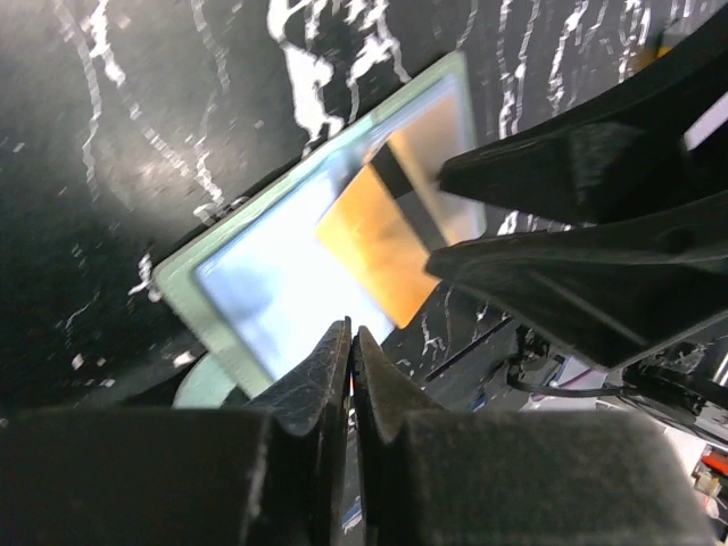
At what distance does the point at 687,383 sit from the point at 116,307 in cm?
38.5

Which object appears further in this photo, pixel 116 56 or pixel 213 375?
pixel 213 375

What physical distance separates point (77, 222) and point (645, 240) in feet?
0.521

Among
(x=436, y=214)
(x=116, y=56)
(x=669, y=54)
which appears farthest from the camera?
(x=436, y=214)

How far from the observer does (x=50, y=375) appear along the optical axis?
0.130 meters

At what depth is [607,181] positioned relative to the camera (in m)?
0.182

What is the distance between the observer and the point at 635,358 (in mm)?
156

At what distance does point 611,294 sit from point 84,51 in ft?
0.560

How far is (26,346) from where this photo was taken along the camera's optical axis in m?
0.123

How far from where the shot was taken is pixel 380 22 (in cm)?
16.5

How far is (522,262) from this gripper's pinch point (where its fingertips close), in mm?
64

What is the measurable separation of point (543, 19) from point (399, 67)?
11.3 centimetres

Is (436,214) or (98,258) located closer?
(98,258)

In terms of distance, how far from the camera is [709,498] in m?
2.562

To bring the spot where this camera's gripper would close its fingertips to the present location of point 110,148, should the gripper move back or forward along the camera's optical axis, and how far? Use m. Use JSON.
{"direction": "back", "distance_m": 0.029}

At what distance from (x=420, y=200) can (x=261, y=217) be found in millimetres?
80

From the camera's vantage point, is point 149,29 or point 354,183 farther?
point 354,183

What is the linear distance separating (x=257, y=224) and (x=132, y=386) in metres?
0.069

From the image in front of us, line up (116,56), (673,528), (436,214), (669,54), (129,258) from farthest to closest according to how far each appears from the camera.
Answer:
(436,214) → (669,54) → (129,258) → (116,56) → (673,528)

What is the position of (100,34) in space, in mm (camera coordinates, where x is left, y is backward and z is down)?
(63, -109, -60)

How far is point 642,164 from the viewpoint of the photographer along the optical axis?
17.2 cm

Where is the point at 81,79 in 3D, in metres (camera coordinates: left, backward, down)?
(0.069, -0.110, -0.049)

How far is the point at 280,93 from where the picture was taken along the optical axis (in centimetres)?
14.8

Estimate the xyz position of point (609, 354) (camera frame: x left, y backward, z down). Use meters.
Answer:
(-0.094, -0.164, 0.029)

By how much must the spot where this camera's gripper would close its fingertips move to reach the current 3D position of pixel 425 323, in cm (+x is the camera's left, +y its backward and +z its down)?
(-4.3, -11.5, 0.9)

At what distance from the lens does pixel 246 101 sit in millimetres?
141

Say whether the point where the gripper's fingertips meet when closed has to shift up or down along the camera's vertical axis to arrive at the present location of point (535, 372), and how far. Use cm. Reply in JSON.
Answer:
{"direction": "down", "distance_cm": 7.0}
